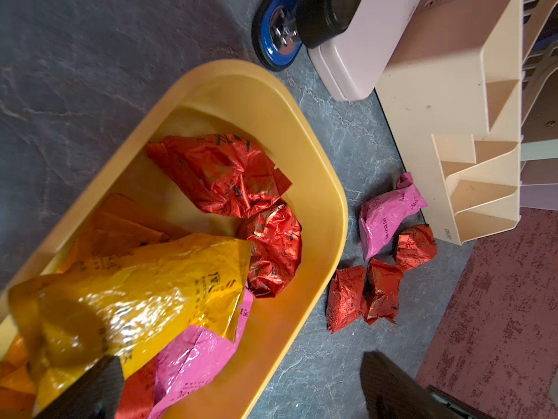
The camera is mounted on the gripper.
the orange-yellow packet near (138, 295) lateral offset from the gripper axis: Left 4.2 centimetres
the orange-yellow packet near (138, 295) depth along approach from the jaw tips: 1.7 centimetres
